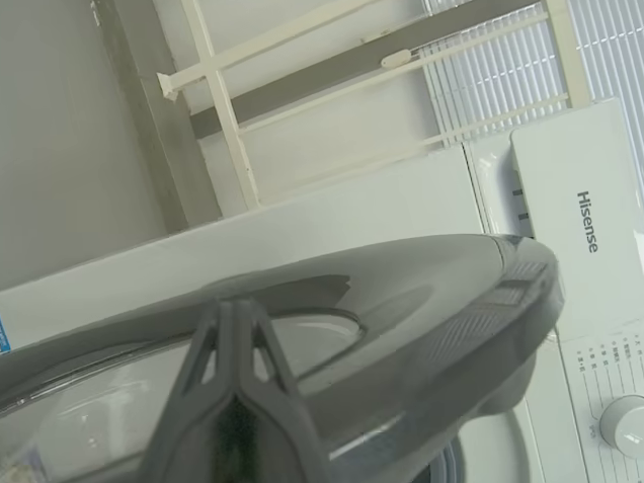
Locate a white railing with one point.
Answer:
(357,3)

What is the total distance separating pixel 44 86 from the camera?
102.5 centimetres

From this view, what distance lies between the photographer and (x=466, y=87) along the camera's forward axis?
4.452 feet

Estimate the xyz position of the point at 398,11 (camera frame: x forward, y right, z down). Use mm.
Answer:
(1339, 192, -585)

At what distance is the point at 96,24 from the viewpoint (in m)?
1.333

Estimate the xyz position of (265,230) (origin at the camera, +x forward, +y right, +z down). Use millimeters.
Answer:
(501, -56, -11)

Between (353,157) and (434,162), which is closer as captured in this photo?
(434,162)

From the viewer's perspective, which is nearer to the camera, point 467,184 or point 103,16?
point 467,184

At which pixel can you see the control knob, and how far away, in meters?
(629, 422), 0.493 meters

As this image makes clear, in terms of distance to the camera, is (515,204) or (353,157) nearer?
(515,204)

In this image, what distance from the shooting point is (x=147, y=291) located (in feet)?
1.696

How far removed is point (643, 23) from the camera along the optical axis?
1365 millimetres

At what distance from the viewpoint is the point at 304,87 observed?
139.3 cm

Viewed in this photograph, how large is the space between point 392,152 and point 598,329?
94.1 cm

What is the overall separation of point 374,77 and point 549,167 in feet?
3.164

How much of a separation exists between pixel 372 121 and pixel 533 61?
40.6 cm

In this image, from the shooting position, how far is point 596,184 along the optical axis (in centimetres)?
48.8

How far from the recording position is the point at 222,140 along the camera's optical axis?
141.7cm

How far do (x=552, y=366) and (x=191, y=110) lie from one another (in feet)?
3.957
